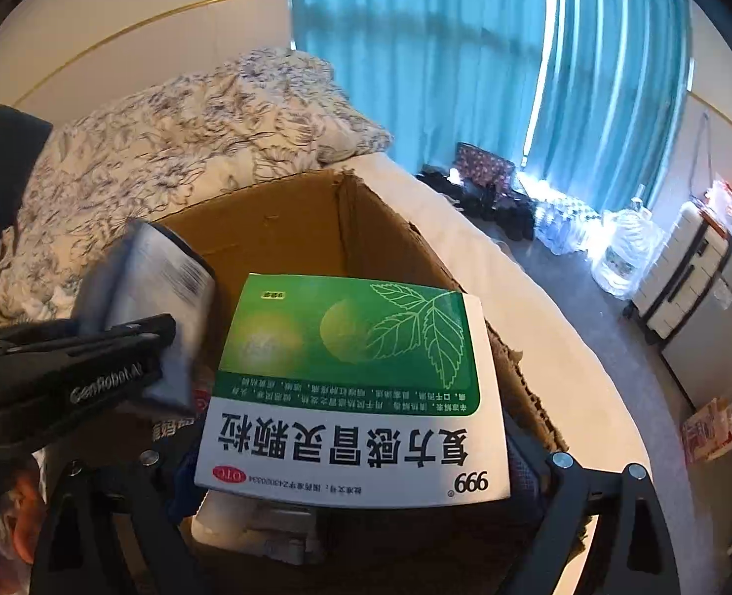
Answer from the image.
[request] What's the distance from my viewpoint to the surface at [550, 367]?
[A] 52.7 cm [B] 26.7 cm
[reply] B
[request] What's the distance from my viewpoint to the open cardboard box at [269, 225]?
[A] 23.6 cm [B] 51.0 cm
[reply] A
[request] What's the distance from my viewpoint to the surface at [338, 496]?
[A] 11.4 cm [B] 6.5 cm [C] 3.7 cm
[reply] B
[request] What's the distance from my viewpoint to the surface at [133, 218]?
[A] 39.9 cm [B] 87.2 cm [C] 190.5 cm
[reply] A
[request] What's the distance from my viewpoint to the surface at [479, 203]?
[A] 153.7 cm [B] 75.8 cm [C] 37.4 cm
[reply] A
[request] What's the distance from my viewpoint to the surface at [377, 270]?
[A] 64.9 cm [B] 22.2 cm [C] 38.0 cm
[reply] B
